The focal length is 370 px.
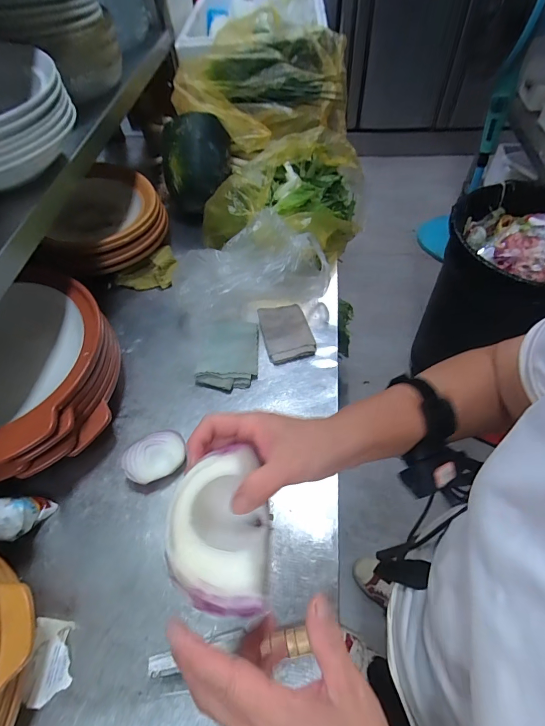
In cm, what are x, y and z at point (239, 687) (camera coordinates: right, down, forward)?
(-1.9, 18.4, 20.5)

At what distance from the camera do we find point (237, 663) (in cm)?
21.5

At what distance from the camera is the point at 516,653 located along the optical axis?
0.696 ft

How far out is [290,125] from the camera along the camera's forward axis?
109.7 cm

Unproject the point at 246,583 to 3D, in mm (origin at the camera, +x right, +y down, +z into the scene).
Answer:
(-16, 140, 231)

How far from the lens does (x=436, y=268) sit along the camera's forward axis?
2.078m

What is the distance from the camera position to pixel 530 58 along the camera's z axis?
5.166 feet

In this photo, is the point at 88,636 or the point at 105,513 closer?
the point at 88,636

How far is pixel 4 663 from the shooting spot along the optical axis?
417 mm

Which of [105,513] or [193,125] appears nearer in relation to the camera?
[105,513]

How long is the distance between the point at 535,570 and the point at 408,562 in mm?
236

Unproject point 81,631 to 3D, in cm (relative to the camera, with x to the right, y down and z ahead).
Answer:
(-27.5, 38.7, 52.4)

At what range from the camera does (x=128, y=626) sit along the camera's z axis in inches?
20.91

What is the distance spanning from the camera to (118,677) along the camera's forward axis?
494 millimetres

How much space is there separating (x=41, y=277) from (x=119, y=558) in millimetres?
551

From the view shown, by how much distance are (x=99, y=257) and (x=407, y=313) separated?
1.541m

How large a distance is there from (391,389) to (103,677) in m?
0.546

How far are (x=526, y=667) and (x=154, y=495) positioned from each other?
0.561 meters

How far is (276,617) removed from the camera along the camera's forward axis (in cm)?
51.8

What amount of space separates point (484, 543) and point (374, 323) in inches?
66.72

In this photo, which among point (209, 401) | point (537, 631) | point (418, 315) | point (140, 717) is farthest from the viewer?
point (418, 315)

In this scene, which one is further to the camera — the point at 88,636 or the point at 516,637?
the point at 88,636

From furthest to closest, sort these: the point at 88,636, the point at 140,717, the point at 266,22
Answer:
the point at 266,22, the point at 88,636, the point at 140,717
